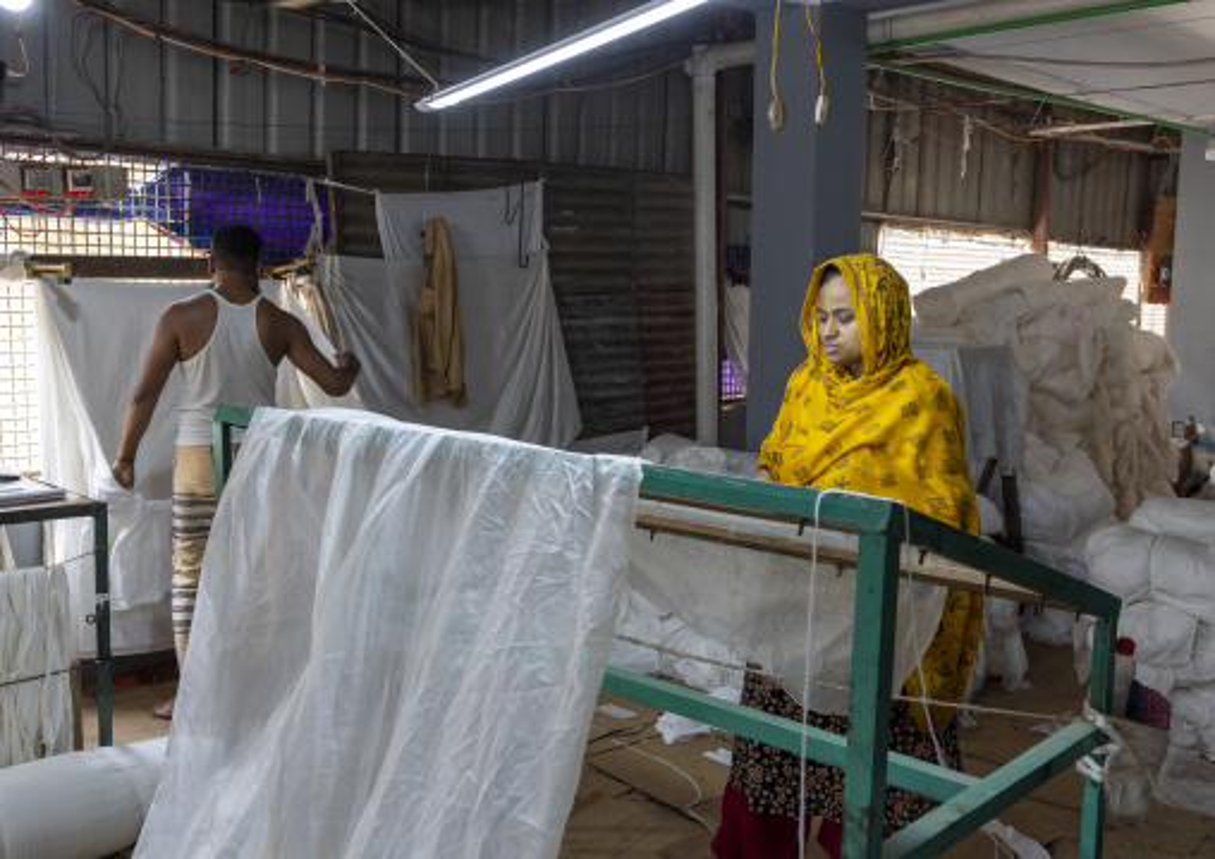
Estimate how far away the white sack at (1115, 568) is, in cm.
429.7
